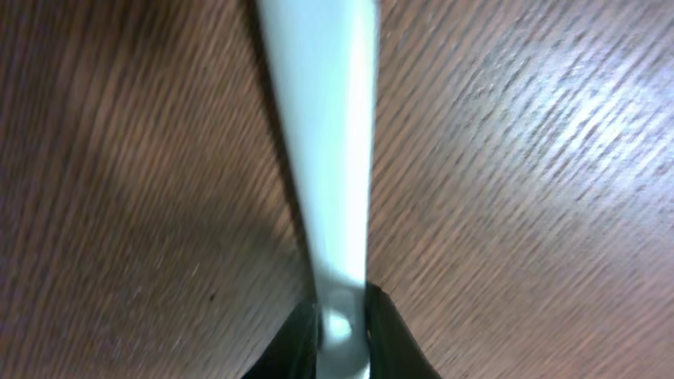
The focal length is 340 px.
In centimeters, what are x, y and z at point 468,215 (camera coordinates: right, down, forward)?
(3.4, 0.7, 8.6)

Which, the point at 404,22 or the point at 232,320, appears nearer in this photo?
the point at 404,22

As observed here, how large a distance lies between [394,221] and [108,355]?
0.094m

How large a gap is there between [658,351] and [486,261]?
66mm

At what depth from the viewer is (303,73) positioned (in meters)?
0.072

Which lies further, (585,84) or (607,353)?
(607,353)

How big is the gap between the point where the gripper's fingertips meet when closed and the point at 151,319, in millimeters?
52

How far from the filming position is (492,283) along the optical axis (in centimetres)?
9.3

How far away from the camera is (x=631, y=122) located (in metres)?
0.078

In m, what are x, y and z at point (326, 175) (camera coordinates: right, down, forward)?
(-0.002, -0.003, 0.080)

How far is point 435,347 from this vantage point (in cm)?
10.2

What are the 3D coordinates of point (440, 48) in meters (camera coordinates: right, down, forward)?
(0.022, -0.029, 0.071)

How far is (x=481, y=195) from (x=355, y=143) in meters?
0.034

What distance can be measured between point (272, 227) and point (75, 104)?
5.2 centimetres

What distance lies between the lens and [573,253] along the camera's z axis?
0.090m

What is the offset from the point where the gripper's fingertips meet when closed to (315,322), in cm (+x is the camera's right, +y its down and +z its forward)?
(-0.4, -0.2, -1.2)

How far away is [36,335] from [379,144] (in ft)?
0.370

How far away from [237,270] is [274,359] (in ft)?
0.112

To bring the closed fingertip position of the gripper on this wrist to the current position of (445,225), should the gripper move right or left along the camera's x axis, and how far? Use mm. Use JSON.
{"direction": "right", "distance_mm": 29}

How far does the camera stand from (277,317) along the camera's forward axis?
0.318 feet

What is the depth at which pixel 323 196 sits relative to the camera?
0.081m

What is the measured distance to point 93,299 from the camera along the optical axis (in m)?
0.094

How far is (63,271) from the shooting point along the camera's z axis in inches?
3.57

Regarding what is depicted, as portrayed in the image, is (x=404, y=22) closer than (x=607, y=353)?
Yes
